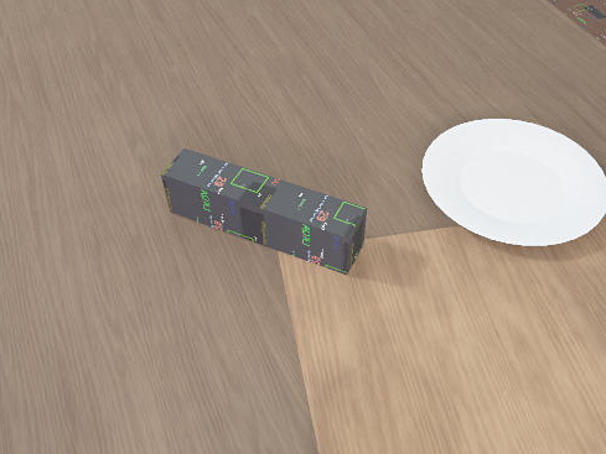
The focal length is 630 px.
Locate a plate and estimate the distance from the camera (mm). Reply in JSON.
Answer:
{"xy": [516, 182], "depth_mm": 597}

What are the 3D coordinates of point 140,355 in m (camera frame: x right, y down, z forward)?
(-0.123, 0.098, 0.480)

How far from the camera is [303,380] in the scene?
46.3cm

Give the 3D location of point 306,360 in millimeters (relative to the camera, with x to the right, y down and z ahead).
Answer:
(3, 101, 473)

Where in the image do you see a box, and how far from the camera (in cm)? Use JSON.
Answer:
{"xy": [265, 209], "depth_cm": 51.5}

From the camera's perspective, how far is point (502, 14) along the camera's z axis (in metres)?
0.814

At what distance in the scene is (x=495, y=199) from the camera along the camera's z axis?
58.1 cm

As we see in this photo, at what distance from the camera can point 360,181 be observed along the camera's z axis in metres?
0.608

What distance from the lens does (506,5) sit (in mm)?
829

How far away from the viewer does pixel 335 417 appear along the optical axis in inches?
17.36

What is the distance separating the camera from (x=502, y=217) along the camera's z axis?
0.566 meters

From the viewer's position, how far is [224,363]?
1.556ft
